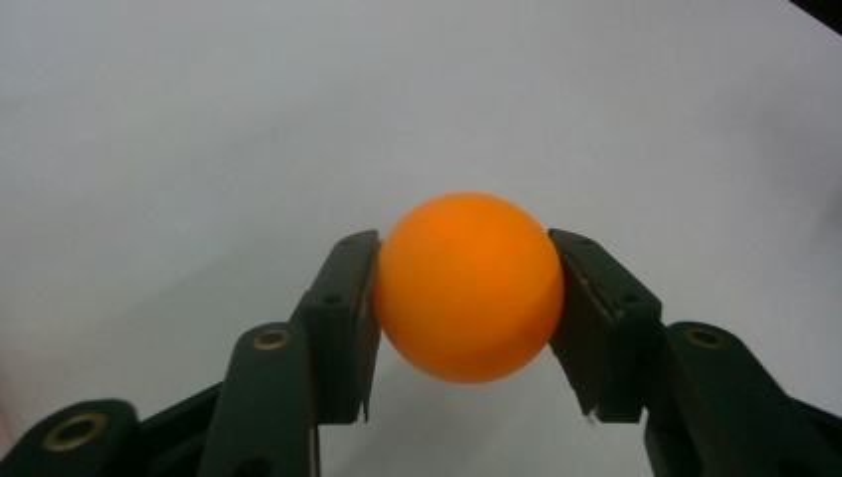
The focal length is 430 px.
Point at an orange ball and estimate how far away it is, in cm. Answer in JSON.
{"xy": [469, 281], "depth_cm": 7.0}
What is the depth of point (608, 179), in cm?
22.6
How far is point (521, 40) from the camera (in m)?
0.266
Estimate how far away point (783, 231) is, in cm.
23.6
